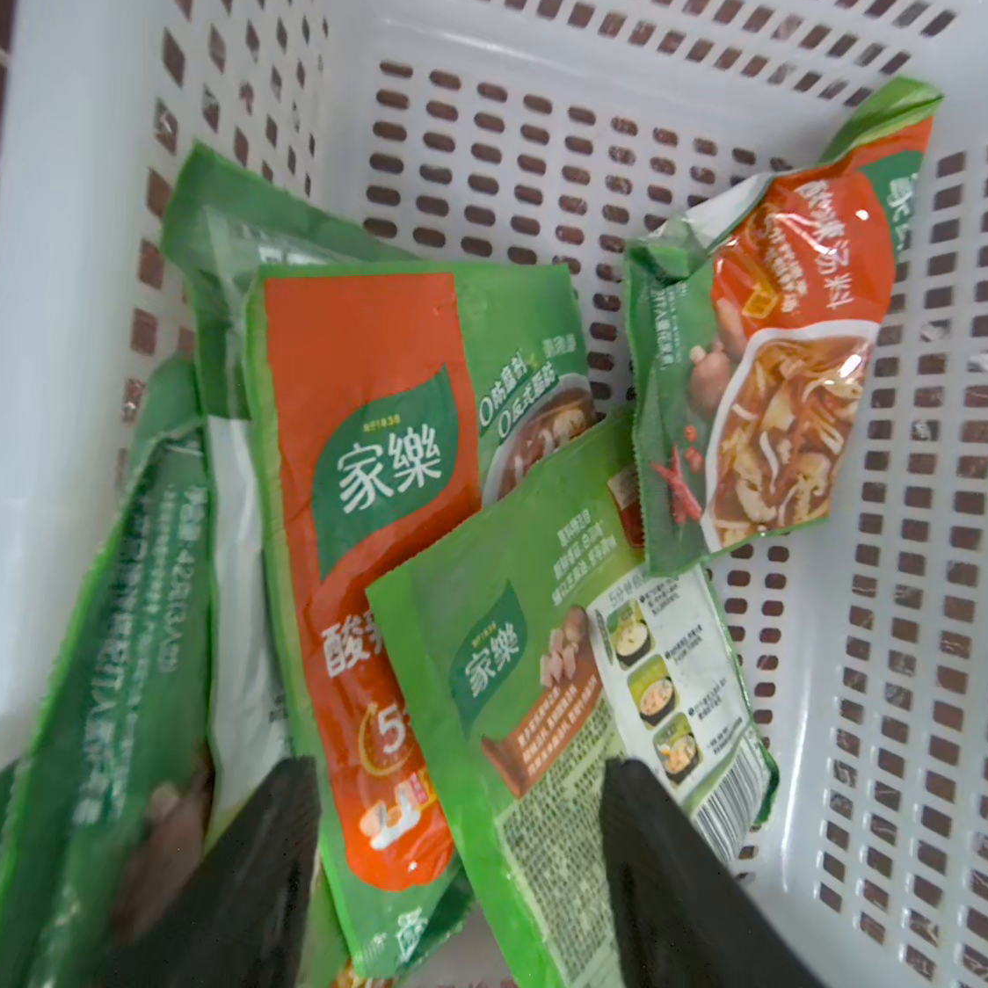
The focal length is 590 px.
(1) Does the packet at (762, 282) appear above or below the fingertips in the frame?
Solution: Above
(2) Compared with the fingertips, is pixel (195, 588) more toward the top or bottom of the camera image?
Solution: Top
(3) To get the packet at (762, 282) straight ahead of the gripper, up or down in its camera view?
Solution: Up
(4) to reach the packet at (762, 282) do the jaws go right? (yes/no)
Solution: Yes
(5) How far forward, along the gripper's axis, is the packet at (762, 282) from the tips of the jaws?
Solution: 13.4 cm
